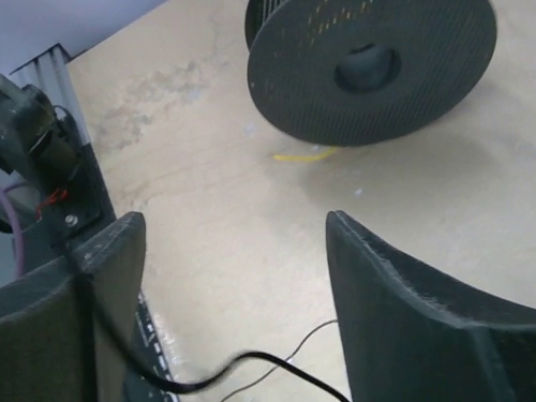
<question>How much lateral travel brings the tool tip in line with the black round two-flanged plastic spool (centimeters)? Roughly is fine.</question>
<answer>right: 10</answer>
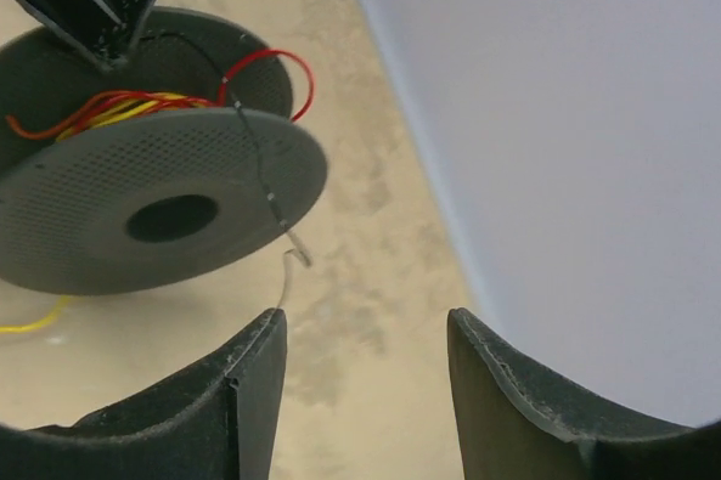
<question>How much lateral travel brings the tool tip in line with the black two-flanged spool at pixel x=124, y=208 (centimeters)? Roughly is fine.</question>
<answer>left: 13</answer>
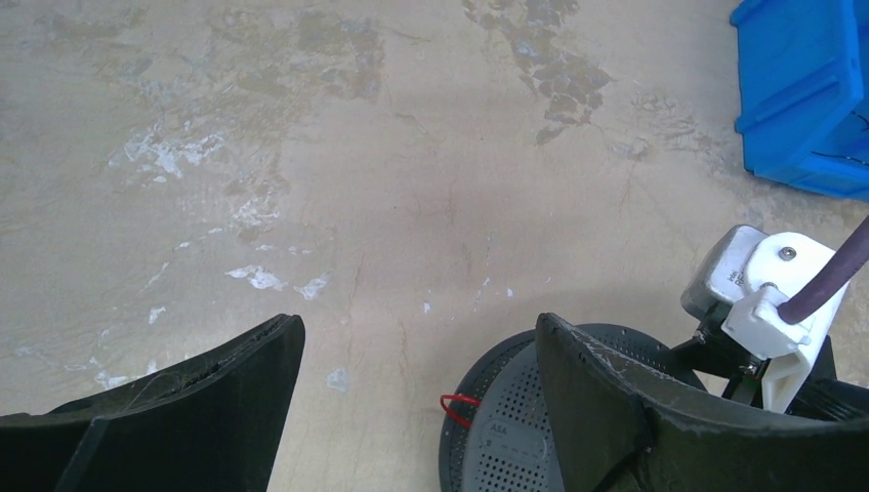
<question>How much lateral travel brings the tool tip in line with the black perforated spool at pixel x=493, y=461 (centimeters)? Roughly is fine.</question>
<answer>right: 4</answer>
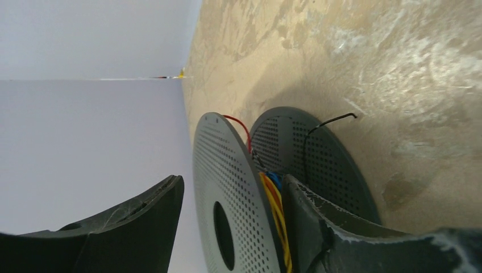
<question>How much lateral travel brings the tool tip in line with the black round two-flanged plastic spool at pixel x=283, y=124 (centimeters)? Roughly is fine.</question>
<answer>right: 4</answer>
